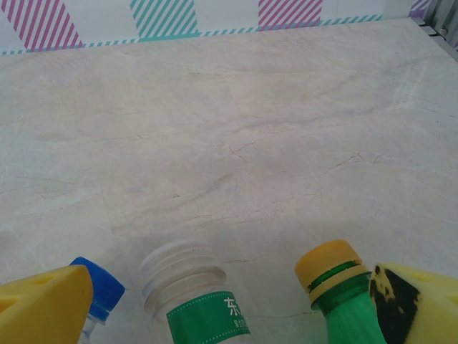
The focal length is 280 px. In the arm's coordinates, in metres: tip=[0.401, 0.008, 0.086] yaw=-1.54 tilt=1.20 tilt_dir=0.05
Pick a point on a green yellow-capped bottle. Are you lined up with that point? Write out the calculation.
Green yellow-capped bottle: at (336, 287)
Going straight down, the gripper lands at: (235, 308)
Offset right in the image ≈ 0.045 m
Offset up in the image ≈ 0.010 m
Image right, in the arm's axes = (cos(yaw), sin(yaw)) = (cos(-1.54), sin(-1.54)) = (0.031, -1.000)
Image up, in the arm's axes = (-sin(yaw), cos(yaw)) = (1.000, 0.031)
Move = offset right × image right + offset up × image up = 0.045 × (0.031, -1.000) + 0.010 × (1.000, 0.031) = (0.011, -0.045) m
New position = tip + move = (0.401, 0.008) + (0.011, -0.045) = (0.412, -0.037) m
Distance to move = √(0.011² + (-0.045)²) = 0.046 m
Lined up (within 0.02 m)? 0.046 ≥ 0.02, so no
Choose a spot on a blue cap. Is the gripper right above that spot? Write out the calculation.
Blue cap: at (100, 287)
Going straight down, the gripper lands at: (235, 308)
Offset right in the image ≈ -0.062 m
Offset up in the image ≈ 0.012 m
Image right, in the arm's axes = (cos(yaw), sin(yaw)) = (cos(-1.54), sin(-1.54)) = (0.031, -1.000)
Image up, in the arm's axes = (-sin(yaw), cos(yaw)) = (1.000, 0.031)
Move = offset right × image right + offset up × image up = -0.062 × (0.031, -1.000) + 0.012 × (1.000, 0.031) = (0.010, 0.062) m
New position = tip + move = (0.401, 0.008) + (0.010, 0.062) = (0.411, 0.070) m
Distance to move = √(0.010² + 0.062²) = 0.063 m
Lined up (within 0.02 m)? 0.063 ≥ 0.02, so no
